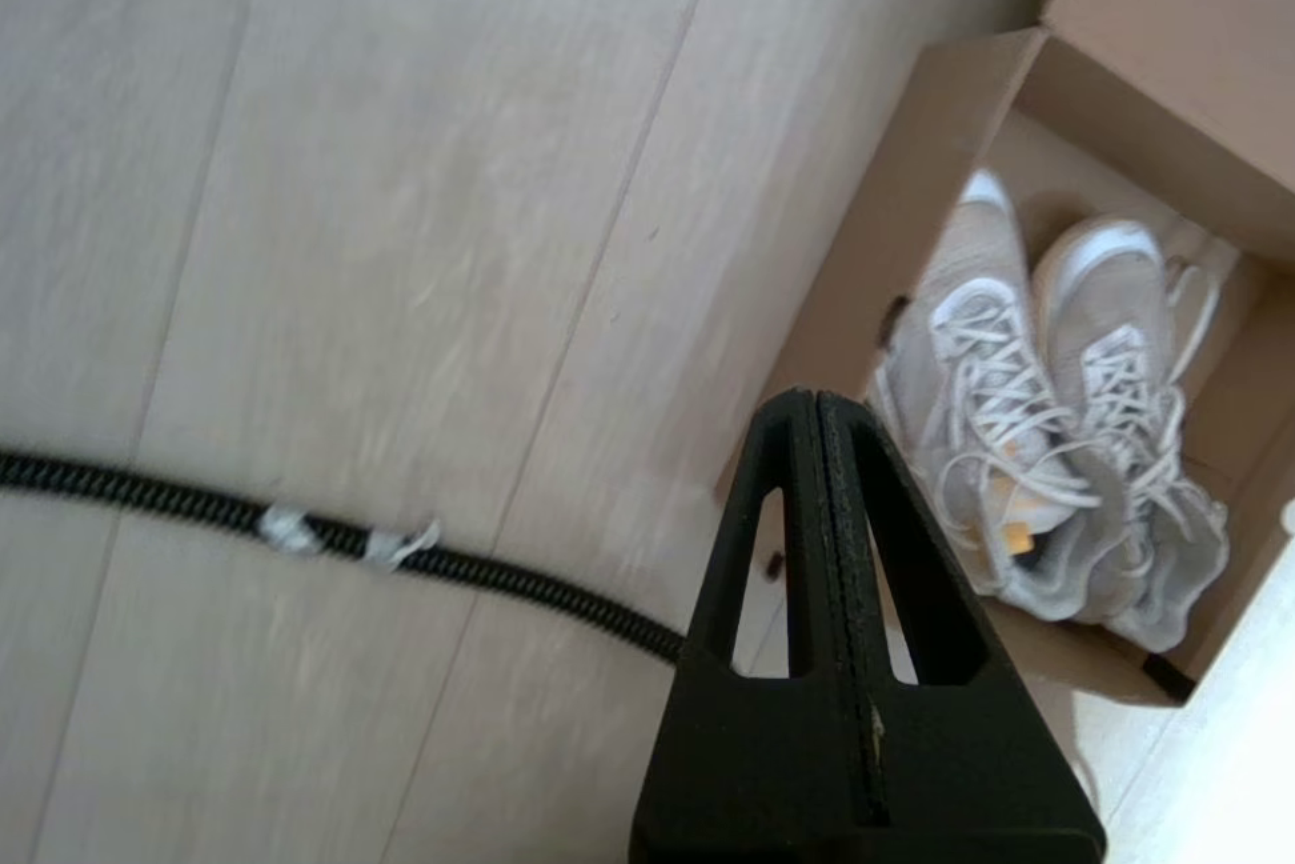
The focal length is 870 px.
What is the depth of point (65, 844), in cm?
55.1
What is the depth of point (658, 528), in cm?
57.9
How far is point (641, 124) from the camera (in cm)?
48.6
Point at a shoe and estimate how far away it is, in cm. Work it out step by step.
Location: (1102, 294)
Edge pixels: (1117, 219), (1161, 651)
Apparent size = √((1161 − 1117)² + (651 − 219)²) = 434 px
Physical size ≈ 27.2 cm
Depth = focal length × physical size / apparent size = 870 × 27.2 / 434 = 54.5 cm
